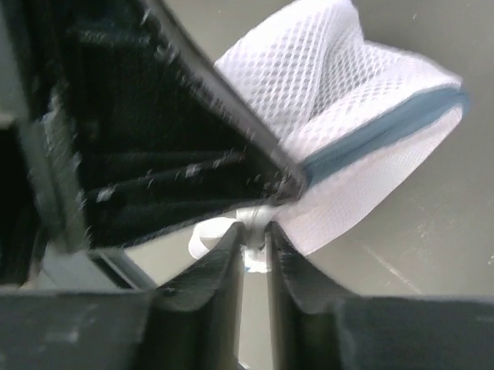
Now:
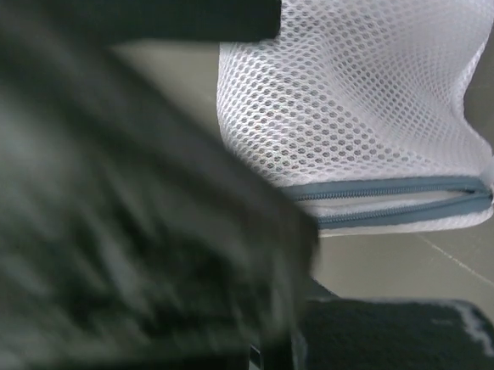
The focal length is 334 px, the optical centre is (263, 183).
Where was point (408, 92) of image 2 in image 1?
hidden
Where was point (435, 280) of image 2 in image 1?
hidden
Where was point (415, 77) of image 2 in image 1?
hidden
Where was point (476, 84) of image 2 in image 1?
hidden
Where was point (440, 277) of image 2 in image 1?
hidden
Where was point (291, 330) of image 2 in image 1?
on the gripper
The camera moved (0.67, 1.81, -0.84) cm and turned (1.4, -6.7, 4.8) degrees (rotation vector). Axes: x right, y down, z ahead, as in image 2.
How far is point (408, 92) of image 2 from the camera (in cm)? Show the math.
In image 1: hidden, so can't triangulate
Depth ≈ 17.0 cm
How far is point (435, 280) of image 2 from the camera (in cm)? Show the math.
In image 1: hidden, so can't triangulate
Depth ≈ 28.0 cm
